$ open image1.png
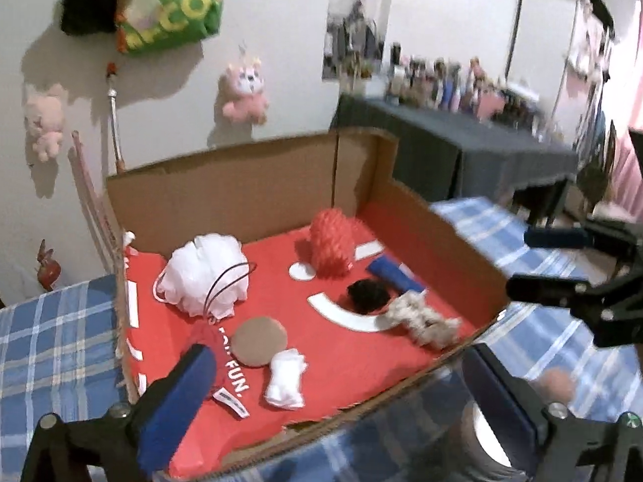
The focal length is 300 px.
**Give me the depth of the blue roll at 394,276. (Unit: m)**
Estimated at 0.353m.

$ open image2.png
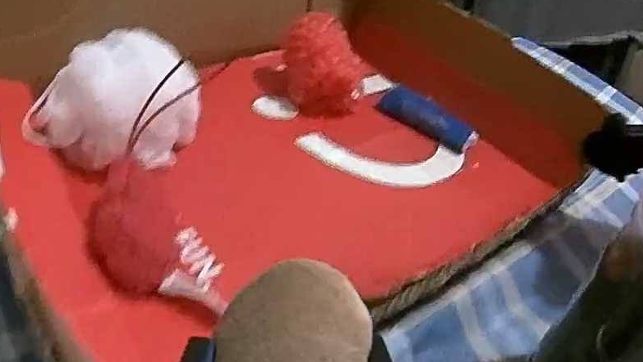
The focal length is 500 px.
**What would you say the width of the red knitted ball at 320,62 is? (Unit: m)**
I'd estimate 0.062m.

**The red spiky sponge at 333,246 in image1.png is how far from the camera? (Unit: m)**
The camera is 0.340m from the red spiky sponge at 333,246 in image1.png.

